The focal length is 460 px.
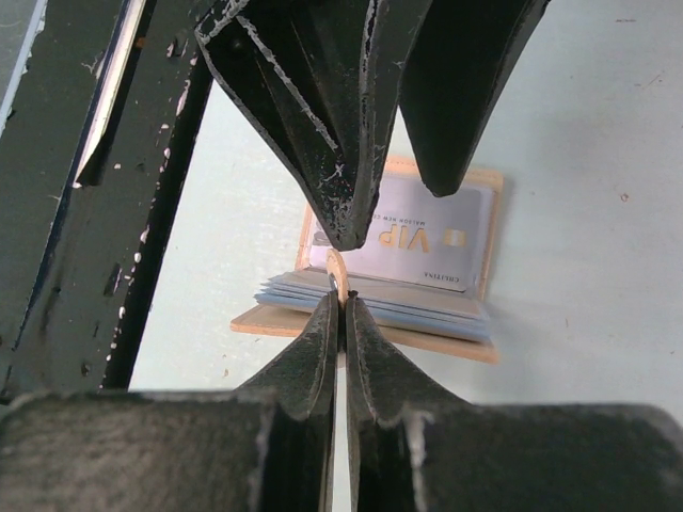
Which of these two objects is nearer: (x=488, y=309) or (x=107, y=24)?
(x=488, y=309)

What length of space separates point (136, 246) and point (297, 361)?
0.218 m

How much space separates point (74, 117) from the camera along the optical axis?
0.296 meters

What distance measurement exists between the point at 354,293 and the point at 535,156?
0.156 meters

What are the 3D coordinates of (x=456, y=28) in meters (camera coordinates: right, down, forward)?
(0.040, -0.079, 0.158)

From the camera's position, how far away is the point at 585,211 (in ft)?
0.798

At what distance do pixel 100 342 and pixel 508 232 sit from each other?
0.788 feet

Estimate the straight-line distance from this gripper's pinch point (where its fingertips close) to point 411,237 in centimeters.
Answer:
11.4

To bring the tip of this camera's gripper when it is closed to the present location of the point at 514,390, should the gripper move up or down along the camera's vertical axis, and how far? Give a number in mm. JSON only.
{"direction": "down", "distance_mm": 52}

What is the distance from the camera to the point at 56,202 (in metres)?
0.286

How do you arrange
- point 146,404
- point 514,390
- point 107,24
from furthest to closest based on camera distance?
1. point 107,24
2. point 514,390
3. point 146,404

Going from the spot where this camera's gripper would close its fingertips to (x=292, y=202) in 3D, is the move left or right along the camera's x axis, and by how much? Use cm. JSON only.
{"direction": "left", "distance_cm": 2.8}

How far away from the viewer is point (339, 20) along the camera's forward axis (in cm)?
11.8

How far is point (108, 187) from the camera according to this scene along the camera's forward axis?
0.286 m

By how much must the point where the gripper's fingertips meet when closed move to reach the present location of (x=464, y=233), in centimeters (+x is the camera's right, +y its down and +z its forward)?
(6.7, -2.9, 10.0)

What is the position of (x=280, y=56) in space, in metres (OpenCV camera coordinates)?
(-0.017, -0.055, 0.126)

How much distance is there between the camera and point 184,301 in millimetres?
268

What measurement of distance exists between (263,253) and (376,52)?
0.566 ft

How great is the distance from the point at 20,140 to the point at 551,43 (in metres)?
0.335

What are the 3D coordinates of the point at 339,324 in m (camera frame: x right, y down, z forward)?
(0.000, 0.019, 0.125)

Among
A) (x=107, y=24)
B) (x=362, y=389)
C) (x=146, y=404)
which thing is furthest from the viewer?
(x=107, y=24)

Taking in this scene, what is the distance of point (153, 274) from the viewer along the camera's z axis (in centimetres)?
27.5

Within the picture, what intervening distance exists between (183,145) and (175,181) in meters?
0.024

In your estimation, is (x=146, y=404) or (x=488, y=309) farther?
(x=488, y=309)

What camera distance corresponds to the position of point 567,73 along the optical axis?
10.16 inches

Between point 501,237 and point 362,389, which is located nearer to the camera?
point 362,389

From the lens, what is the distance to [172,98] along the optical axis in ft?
0.956
